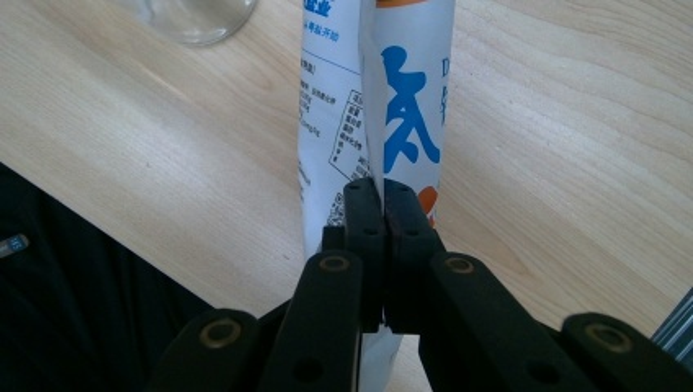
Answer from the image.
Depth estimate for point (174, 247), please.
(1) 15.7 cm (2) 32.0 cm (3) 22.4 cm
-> (3)
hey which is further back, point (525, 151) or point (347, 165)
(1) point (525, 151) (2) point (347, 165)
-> (1)
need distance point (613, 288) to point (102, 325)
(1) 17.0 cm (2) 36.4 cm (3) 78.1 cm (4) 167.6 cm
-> (2)
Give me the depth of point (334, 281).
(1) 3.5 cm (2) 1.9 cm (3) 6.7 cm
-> (3)
